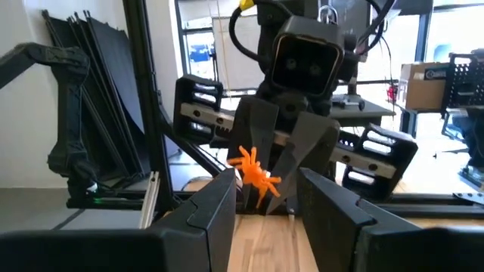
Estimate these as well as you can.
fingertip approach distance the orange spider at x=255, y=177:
0.5 inches
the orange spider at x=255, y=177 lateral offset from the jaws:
Left 0.2 inches
